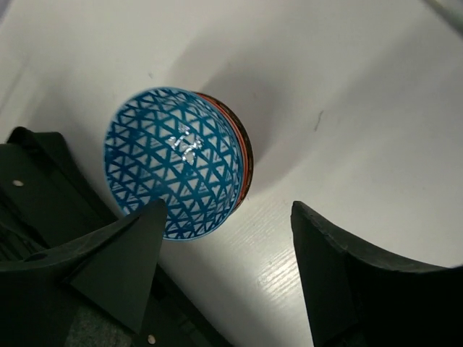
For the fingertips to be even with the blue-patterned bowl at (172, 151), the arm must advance 9.9 centimetres.
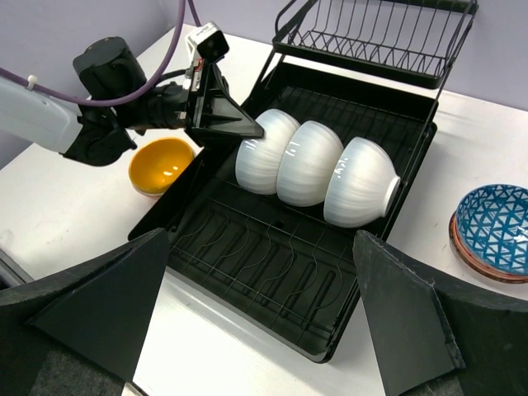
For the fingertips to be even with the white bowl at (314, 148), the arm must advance 21.8 centimetres.
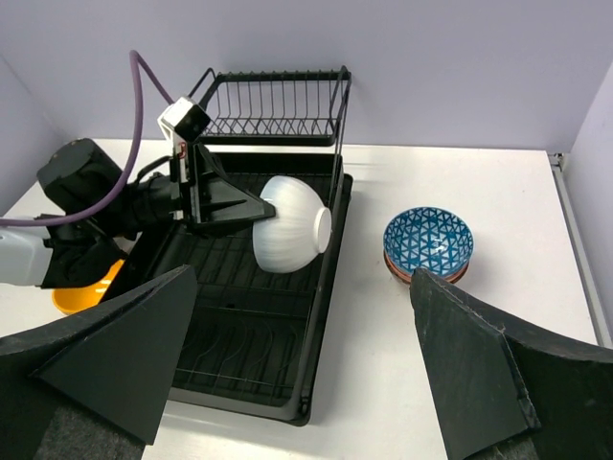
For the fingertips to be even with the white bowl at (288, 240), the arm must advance 17.5 centimetres.
